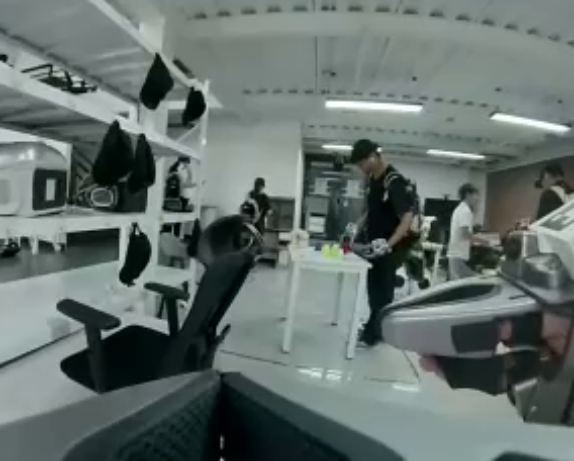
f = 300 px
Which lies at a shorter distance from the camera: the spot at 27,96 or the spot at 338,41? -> The spot at 27,96.
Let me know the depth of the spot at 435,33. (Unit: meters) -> About 2.37 m.
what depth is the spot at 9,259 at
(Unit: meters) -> About 2.34 m.
